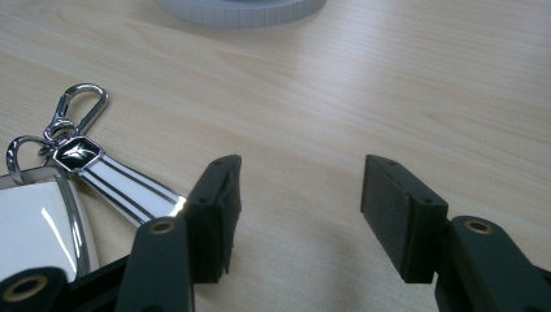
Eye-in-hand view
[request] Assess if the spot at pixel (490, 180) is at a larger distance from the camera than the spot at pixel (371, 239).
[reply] yes
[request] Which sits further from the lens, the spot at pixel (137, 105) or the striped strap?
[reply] the spot at pixel (137, 105)
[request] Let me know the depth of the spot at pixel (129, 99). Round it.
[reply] approximately 0.17 m
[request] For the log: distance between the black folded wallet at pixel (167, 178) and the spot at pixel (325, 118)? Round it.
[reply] not in this picture
